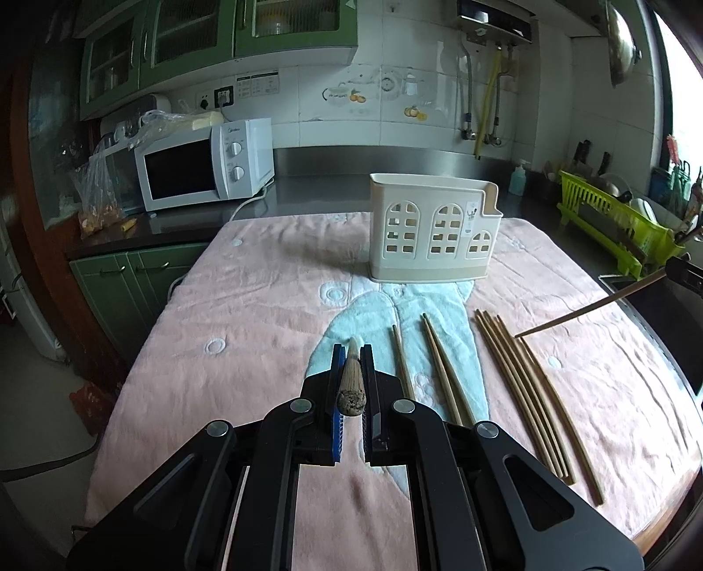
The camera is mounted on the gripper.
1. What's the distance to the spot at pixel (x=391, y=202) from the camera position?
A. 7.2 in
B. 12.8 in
B
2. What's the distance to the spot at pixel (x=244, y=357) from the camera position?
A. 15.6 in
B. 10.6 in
B
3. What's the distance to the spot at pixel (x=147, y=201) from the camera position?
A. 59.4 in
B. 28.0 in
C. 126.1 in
B
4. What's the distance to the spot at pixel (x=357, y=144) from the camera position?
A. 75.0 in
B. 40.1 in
B
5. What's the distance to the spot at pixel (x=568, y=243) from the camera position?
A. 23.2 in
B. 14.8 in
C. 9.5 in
A
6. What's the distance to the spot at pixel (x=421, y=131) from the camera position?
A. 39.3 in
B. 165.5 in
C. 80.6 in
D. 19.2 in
A
